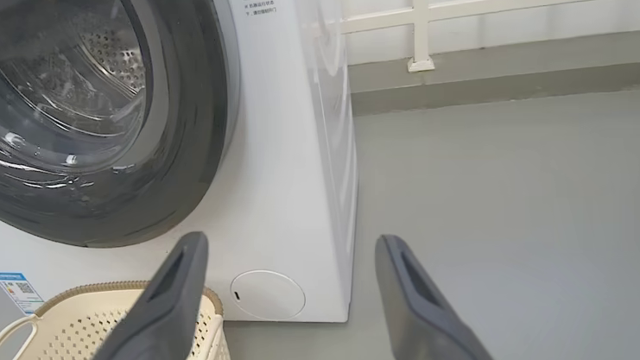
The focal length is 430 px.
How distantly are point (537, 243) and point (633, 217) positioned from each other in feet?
0.555

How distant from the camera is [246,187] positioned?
0.483 metres

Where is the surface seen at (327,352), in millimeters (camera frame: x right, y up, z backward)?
(9, -236, -586)

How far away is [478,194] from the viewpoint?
2.773 ft

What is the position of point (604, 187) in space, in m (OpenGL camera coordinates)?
(0.509, -0.014, -0.807)

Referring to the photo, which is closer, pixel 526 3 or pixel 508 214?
pixel 508 214

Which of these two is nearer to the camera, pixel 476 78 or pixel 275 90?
pixel 275 90

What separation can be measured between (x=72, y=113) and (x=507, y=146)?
0.864 m

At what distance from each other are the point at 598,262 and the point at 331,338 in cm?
41.2

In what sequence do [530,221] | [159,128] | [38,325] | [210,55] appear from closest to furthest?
[210,55], [159,128], [38,325], [530,221]

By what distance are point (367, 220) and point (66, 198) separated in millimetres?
519

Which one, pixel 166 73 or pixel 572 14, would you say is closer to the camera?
pixel 166 73

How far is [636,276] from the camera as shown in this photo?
63.0cm

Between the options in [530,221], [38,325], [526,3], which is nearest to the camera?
[38,325]

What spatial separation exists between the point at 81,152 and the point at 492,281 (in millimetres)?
607

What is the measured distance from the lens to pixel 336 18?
62.7cm

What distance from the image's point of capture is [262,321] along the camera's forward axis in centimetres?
64.1

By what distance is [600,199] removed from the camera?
78.4cm

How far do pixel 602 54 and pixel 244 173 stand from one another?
3.569 ft

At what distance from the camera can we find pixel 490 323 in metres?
0.594

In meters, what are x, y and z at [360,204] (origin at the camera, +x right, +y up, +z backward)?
(0.079, -0.048, -0.864)

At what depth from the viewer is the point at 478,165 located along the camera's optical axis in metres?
0.928

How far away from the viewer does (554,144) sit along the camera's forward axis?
956mm
